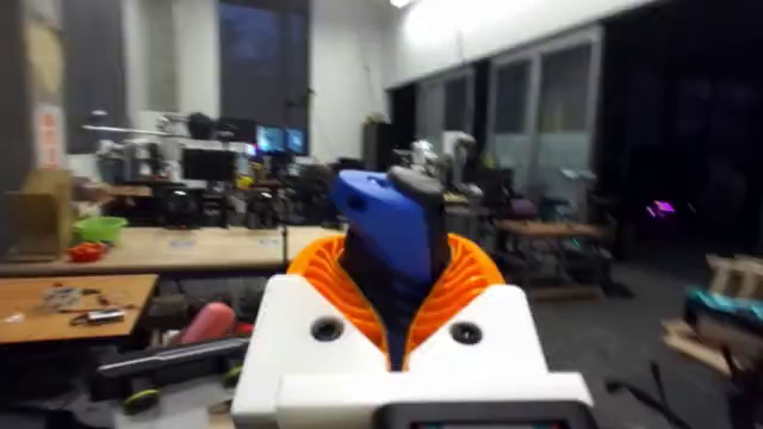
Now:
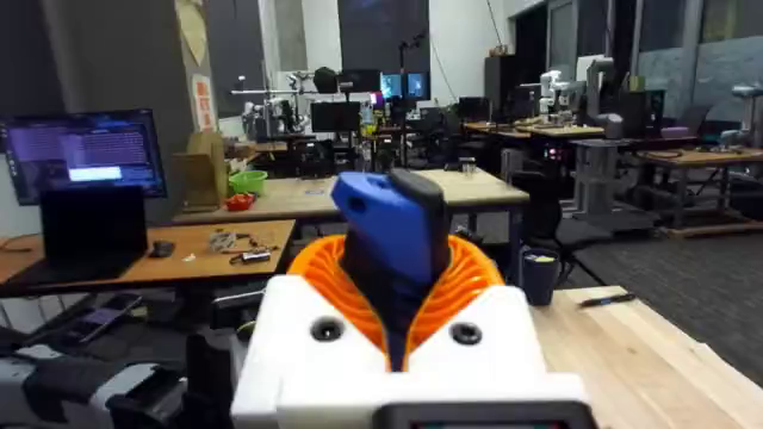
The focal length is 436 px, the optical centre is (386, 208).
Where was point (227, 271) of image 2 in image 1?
[67, 333]
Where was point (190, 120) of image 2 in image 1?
[28, 155]
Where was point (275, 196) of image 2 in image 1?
[134, 246]
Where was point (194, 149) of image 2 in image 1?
[34, 188]
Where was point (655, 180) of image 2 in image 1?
[507, 247]
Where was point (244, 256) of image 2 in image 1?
[91, 316]
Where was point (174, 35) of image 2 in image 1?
[22, 57]
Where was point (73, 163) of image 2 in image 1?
out of view
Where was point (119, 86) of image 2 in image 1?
out of view
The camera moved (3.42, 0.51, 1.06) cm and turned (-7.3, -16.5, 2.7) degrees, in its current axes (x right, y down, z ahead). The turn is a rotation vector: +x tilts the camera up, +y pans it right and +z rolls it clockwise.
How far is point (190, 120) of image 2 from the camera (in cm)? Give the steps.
In image 1: (28, 155)
Lens distortion: small
Without the rotation = (28, 155) rotated by (7.3, 16.5, -2.7) degrees = (195, 123)
Disparity in x = 195 - 190 = 5 px, too small to triangulate
Depth by eye ≈ 294.2 cm
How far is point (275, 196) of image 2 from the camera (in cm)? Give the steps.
In image 1: (134, 246)
Lens distortion: small
Without the rotation = (134, 246) rotated by (7.3, 16.5, -2.7) degrees = (282, 197)
Disparity in x = 282 - 275 = 7 px, too small to triangulate
Depth by eye ≈ 249.4 cm
